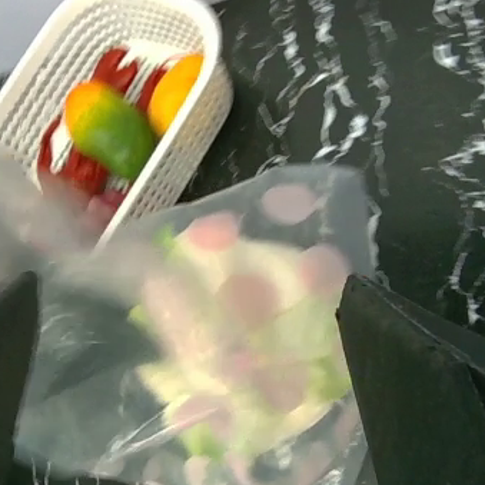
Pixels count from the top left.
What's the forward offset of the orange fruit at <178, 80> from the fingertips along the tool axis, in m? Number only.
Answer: 0.342
